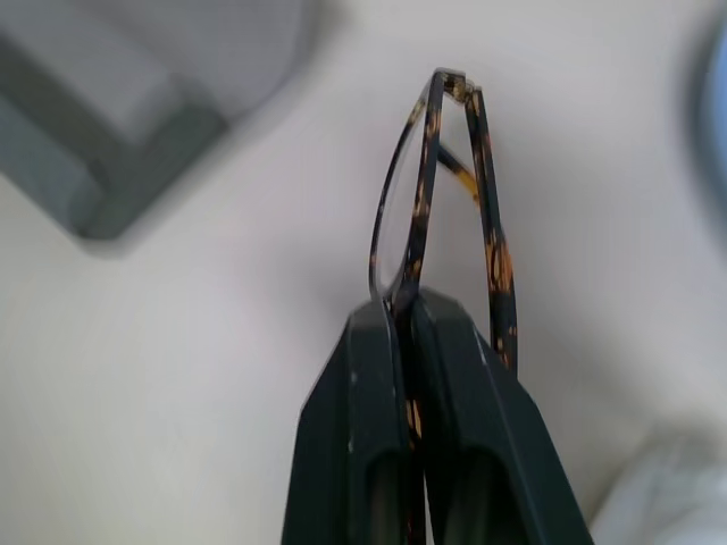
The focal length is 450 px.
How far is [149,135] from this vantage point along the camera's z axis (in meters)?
0.139

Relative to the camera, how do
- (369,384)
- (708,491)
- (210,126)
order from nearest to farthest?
1. (369,384)
2. (708,491)
3. (210,126)

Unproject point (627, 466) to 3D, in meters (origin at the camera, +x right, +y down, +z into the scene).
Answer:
(0.080, 0.058, 0.131)

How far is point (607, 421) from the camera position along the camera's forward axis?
0.444 feet

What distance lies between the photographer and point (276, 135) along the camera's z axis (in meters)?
0.159

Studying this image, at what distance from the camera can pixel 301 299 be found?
0.141 meters

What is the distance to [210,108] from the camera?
0.524 feet

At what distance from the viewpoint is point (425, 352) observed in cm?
7.1

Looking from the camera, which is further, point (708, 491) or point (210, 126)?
point (210, 126)

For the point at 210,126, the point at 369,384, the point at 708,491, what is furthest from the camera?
the point at 210,126

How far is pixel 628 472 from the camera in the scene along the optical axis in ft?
0.423

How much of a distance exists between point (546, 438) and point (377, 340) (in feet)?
0.090

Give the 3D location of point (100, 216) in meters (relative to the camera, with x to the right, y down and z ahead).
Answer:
(-0.079, -0.017, 0.136)

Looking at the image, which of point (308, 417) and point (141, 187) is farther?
point (141, 187)

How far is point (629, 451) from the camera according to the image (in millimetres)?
133

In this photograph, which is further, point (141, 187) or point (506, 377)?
point (141, 187)

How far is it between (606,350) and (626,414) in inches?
0.79

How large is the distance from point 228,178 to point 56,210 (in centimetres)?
5.3

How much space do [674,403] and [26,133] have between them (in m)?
0.214

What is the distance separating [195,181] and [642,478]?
0.166 meters

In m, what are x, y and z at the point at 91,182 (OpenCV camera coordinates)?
(-0.078, -0.026, 0.130)

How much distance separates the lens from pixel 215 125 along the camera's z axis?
0.158m
